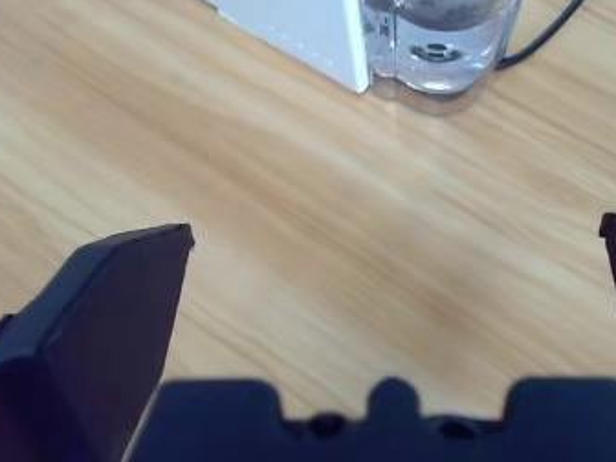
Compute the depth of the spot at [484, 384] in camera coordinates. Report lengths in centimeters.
Roughly 29.3 cm.

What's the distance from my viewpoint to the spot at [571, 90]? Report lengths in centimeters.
Roughly 34.4 cm.

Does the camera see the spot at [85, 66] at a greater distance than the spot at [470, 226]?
Yep.

